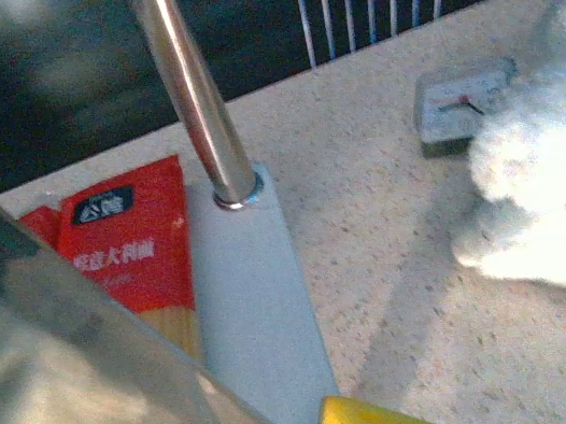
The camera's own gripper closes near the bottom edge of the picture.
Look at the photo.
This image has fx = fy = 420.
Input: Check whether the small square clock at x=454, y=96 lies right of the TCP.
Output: Yes.
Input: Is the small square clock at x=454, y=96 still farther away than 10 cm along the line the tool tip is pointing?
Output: Yes.
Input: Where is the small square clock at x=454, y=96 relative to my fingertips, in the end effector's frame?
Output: Right: 15.5 cm, then up: 4.8 cm, then forward: 23.8 cm.
